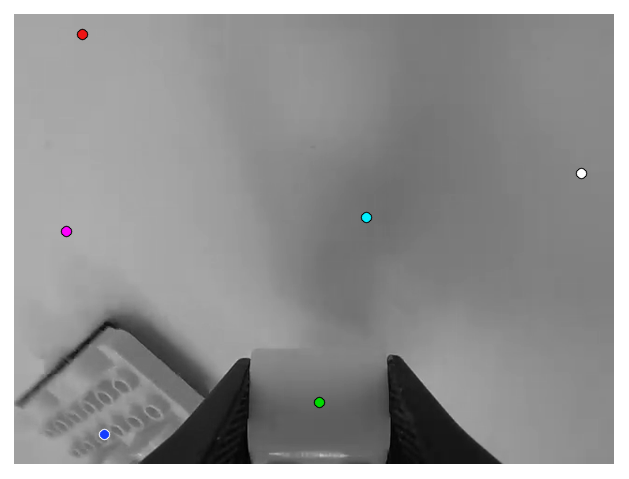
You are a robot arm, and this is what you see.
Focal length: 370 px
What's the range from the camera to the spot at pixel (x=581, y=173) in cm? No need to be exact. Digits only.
9
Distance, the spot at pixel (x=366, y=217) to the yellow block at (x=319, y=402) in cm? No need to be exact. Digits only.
5
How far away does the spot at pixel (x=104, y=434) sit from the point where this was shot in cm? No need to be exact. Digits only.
15
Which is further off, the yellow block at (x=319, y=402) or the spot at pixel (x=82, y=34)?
spot at pixel (x=82, y=34)
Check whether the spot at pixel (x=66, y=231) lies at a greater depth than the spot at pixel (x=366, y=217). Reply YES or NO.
YES
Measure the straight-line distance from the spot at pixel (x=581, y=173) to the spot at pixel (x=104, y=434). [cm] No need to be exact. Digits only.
19
